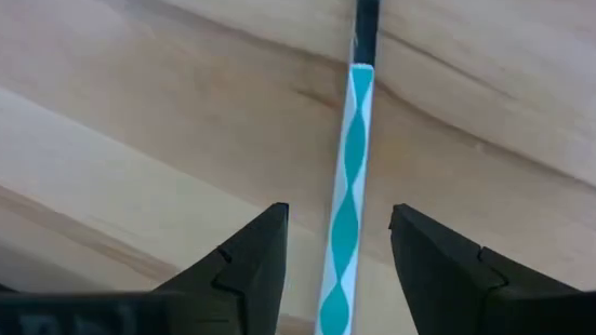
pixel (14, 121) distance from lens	14.0 centimeters
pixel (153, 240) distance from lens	14.9 centimeters
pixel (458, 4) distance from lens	9.0 centimeters
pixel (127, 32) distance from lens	11.5 centimeters
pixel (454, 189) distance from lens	11.0 centimeters
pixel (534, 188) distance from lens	10.4 centimeters
